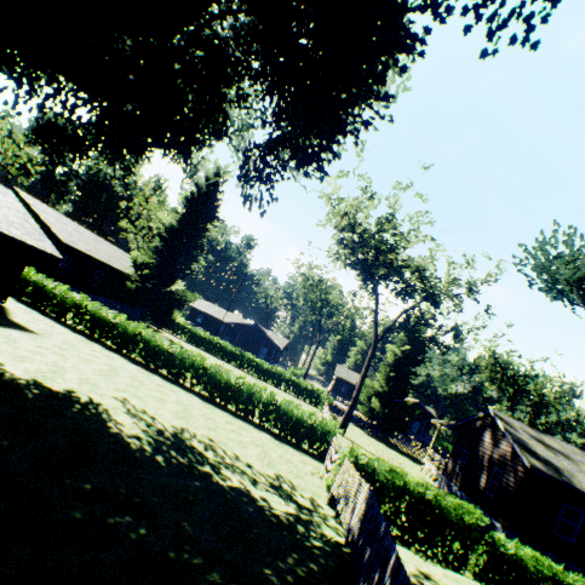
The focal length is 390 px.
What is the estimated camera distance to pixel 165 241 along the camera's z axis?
40.6m

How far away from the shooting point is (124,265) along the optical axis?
4056 cm

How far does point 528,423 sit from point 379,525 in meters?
66.3

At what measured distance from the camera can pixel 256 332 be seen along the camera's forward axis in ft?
239

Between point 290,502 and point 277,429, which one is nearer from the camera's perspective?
point 290,502

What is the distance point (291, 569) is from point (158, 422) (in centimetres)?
863

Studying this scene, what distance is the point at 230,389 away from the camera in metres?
21.7

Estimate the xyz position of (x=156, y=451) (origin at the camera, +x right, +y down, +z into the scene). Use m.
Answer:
(-4.06, 4.72, 11.28)

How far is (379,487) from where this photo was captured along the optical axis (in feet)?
45.9

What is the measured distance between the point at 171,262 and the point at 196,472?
32901mm

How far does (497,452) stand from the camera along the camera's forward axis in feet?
78.2

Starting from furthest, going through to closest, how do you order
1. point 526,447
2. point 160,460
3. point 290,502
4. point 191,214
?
point 191,214 → point 526,447 → point 290,502 → point 160,460

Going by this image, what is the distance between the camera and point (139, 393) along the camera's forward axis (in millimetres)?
16292

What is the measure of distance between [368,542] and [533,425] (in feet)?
215

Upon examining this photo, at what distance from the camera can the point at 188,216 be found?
1617 inches

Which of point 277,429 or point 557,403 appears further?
point 557,403

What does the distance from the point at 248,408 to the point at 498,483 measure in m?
14.6

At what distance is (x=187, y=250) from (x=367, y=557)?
39268mm

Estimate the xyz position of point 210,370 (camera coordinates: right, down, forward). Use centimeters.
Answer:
(-480, 447, 2197)

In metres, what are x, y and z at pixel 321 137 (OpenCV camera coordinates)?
(0.84, -4.69, 11.86)

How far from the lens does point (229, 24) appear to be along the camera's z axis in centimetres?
1652

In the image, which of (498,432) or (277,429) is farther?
(498,432)

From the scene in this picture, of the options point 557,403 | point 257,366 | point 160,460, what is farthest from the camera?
point 557,403
